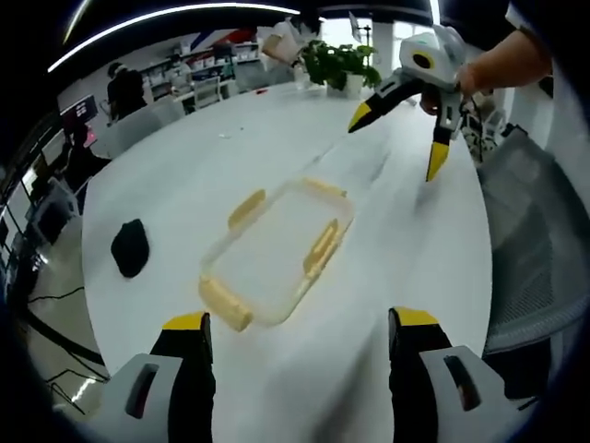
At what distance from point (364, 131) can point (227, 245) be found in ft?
1.340

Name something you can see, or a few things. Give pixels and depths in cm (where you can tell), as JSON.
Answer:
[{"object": "potted plant", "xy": [341, 65], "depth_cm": 60.1}, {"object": "clear plastic food container", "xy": [275, 257]}, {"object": "white table", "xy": [184, 157], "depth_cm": 38.8}, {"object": "grey mesh chair", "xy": [535, 240]}]

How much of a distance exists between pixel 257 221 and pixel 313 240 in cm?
7.3

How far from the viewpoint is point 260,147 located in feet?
1.237

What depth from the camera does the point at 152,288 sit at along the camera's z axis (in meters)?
0.170

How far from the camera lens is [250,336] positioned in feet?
0.469

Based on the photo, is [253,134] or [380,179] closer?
[380,179]

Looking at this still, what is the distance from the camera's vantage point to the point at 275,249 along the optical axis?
0.671 feet

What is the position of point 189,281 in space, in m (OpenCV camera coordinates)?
(-0.117, 0.064, 0.178)

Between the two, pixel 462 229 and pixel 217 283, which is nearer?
pixel 217 283

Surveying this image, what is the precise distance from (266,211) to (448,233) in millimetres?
243

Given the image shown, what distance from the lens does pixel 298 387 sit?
112 mm

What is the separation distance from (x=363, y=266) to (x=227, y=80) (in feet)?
10.629

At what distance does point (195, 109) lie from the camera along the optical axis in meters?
2.232

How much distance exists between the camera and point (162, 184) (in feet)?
1.041

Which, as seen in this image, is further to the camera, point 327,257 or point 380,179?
point 380,179

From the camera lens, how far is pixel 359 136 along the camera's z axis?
404 mm

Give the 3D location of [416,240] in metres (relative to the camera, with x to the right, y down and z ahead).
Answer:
(0.138, 0.022, 0.201)
